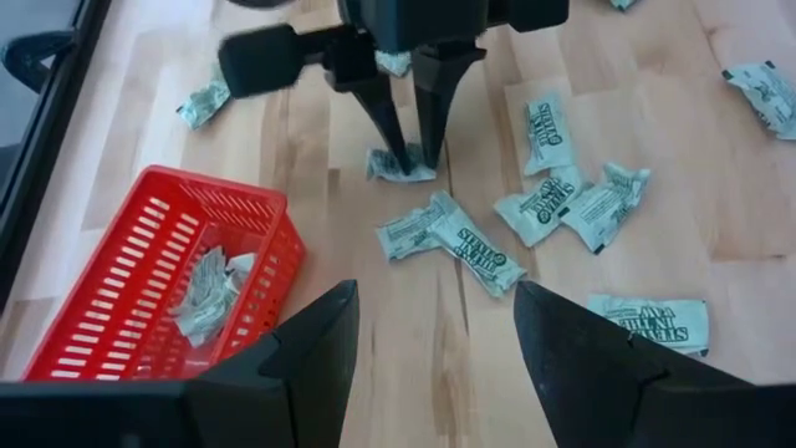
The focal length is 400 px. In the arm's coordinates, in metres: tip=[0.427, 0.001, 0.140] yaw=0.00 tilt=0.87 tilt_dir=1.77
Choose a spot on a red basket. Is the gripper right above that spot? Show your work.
Red basket: pixel (149, 268)
Where the gripper would land: (474, 370)
Offset right in the image ≈ -0.205 m
Offset up in the image ≈ 0.067 m
Image right, in the arm's axes = (cos(yaw), sin(yaw)) = (cos(0.00), sin(0.00)) = (1.000, 0.000)
Image up, in the arm's axes = (-sin(yaw), cos(yaw)) = (0.000, 1.000)
Move = offset right * image right + offset up * image up = -0.205 * (1.000, 0.000) + 0.067 * (0.000, 1.000) = (-0.205, 0.067) m
New position = tip + move = (0.427, 0.001) + (-0.205, 0.067) = (0.222, 0.068) m
Distance to move = sqrt((-0.205)^2 + 0.067^2) = 0.216 m
Lined up (within 0.02 m)? 0.216 >= 0.02, so no
